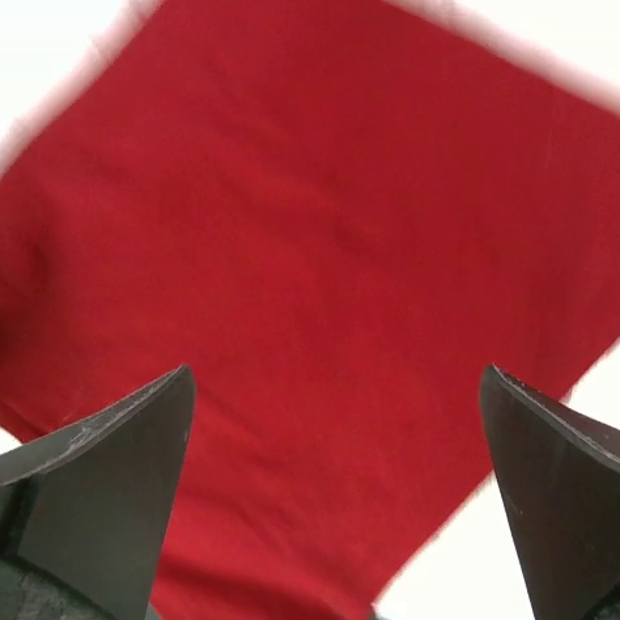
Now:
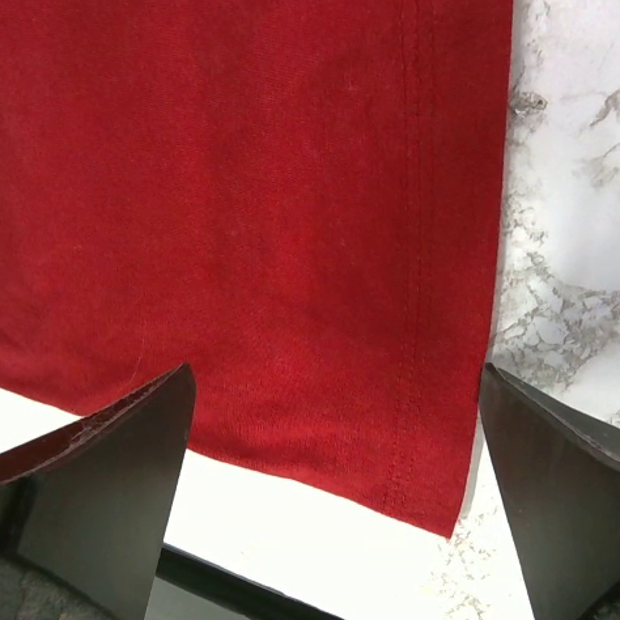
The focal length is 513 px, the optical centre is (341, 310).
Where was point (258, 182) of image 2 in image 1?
[408, 299]
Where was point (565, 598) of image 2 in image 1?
on the gripper
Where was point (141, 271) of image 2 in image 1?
[324, 348]
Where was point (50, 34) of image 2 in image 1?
[306, 226]
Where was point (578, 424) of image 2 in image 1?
on the gripper
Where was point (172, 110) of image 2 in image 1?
[366, 264]
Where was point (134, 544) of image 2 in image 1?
on the gripper
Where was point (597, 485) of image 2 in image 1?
on the gripper
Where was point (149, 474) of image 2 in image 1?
on the gripper
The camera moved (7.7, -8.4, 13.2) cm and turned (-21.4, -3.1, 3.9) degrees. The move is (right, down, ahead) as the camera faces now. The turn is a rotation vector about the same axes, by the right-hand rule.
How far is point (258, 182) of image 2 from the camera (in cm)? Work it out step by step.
Same point in image 1: (408, 299)
Lens distortion: small
With the camera's turn undone = (408, 299) rotated by (21.4, 3.1, -3.9) degrees = (436, 89)
Parallax in x = 436 - 258 = 178 px
Pixels from centre = 436 - 341 = 95 px
Depth = (focal length * move right - pixels from centre * move ahead) / parallax = (513 * 7.7 - 95 * 13.2) / 178 = (3950.1 - 1254) / 178 = 2696.1 / 178 = 15.1 cm
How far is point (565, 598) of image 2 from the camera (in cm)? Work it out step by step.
Same point in image 1: it moves with the camera, so can't triangulate
Depth: about 9.5 cm
